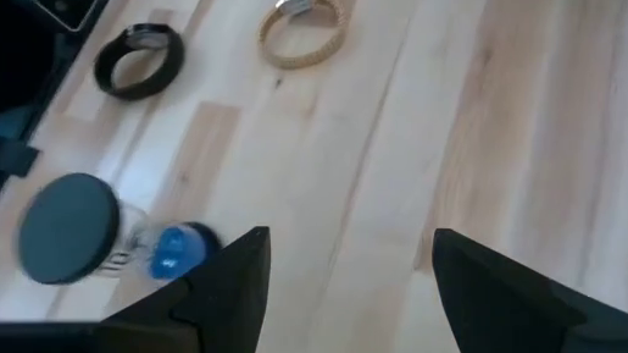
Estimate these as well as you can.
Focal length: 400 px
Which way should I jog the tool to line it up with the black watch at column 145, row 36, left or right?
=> Left.
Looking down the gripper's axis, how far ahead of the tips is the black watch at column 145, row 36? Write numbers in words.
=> Two hundred fifteen millimetres.
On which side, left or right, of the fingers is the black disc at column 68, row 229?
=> Left.
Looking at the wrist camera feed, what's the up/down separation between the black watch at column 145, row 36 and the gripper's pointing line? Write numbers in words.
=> Up: fifty-one millimetres.
